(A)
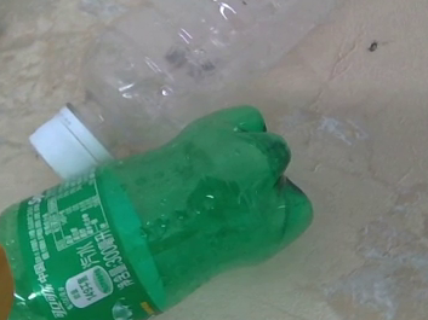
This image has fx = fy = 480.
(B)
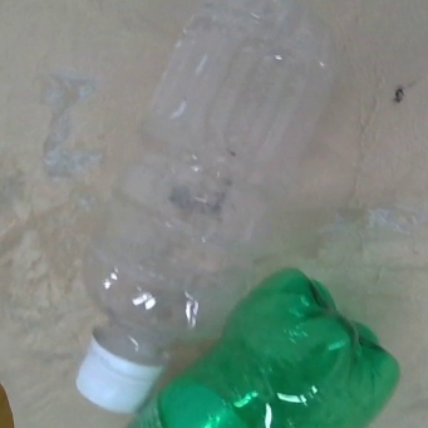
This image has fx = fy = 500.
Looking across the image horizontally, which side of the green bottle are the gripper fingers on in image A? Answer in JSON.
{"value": "right"}
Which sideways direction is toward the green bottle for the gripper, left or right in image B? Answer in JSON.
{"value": "right"}
